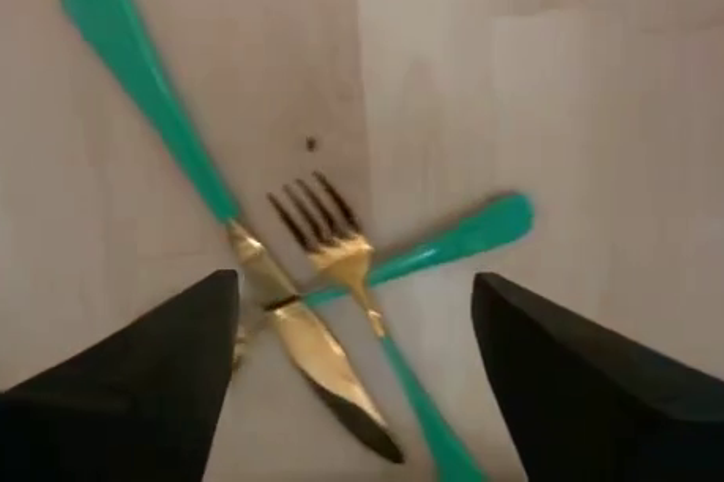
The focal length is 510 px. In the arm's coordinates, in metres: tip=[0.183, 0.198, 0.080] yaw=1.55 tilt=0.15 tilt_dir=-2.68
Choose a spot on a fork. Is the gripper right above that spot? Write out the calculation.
Fork: at (336, 246)
Where the gripper would land: (353, 199)
Offset right in the picture ~ -0.007 m
Offset up in the picture ~ -0.018 m
Picture right, in the arm's axes = (cos(yaw), sin(yaw)) = (cos(1.55), sin(1.55)) = (0.021, 1.000)
Picture up, in the arm's axes = (-sin(yaw), cos(yaw)) = (-1.000, 0.021)
Move = offset right * picture right + offset up * picture up = -0.007 * (0.021, 1.000) + (-0.018) * (-1.000, 0.021) = (0.018, -0.007) m
Goal = tip + move = (0.183, 0.198) + (0.018, -0.007) = (0.201, 0.191) m
Distance to move = sqrt(0.018**2 + (-0.007)**2) = 0.019 m
Lined up (within 0.02 m)? 0.019 < 0.02, so yes
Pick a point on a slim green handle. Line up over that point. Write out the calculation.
Slim green handle: at (453, 459)
Where the gripper would land: (353, 199)
Offset right in the picture ~ 0.043 m
Offset up in the picture ~ -0.111 m
Picture right, in the arm's axes = (cos(yaw), sin(yaw)) = (cos(1.55), sin(1.55)) = (0.021, 1.000)
Picture up, in the arm's axes = (-sin(yaw), cos(yaw)) = (-1.000, 0.021)
Move = offset right * picture right + offset up * picture up = 0.043 * (0.021, 1.000) + (-0.111) * (-1.000, 0.021) = (0.112, 0.041) m
Goal = tip + move = (0.183, 0.198) + (0.112, 0.041) = (0.295, 0.239) m
Distance to move = sqrt(0.112**2 + 0.041**2) = 0.119 m
Lined up to begin with (within 0.02 m)? 0.119 >= 0.02, so no
